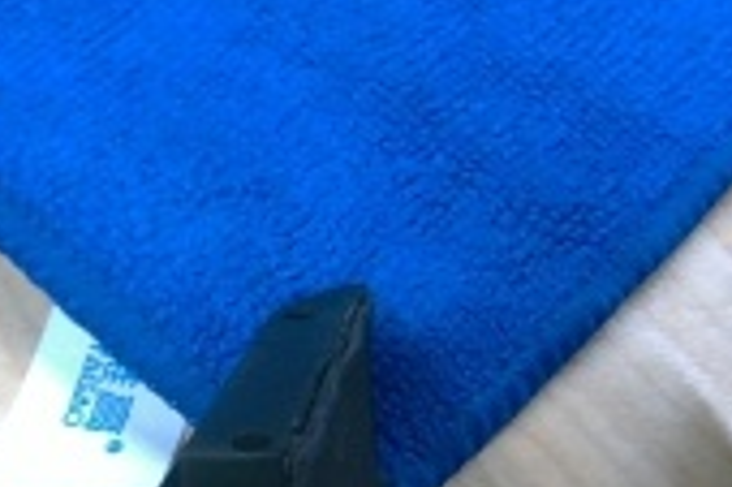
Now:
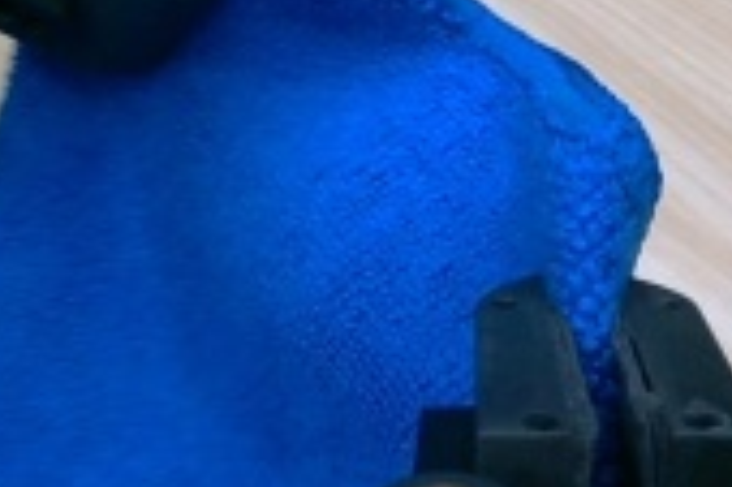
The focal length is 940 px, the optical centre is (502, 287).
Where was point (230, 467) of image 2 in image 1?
out of view
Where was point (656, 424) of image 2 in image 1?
on the gripper
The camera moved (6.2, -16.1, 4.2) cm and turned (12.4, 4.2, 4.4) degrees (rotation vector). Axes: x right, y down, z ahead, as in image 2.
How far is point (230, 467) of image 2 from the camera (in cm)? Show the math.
In image 1: out of view, so can't triangulate
Estimated depth ≈ 15.2 cm
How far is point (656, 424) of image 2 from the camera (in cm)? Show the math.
In image 1: it moves with the camera, so can't triangulate
Estimated depth ≈ 7.9 cm
